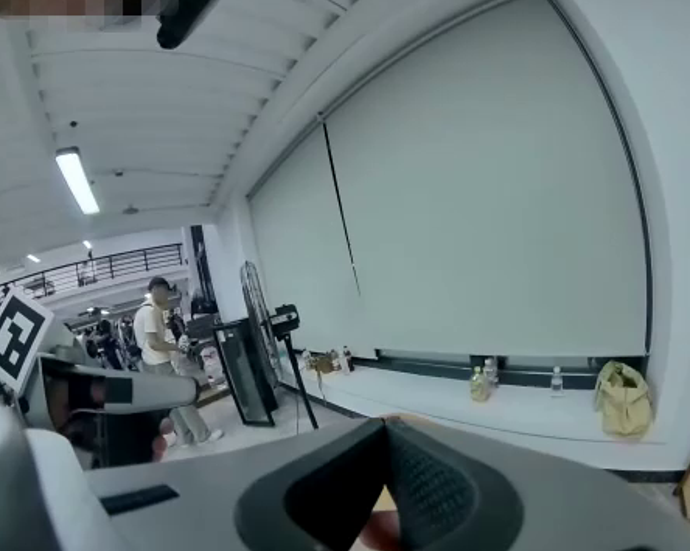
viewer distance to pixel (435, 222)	50 inches
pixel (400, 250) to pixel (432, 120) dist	32 inches
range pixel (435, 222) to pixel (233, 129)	91 inches
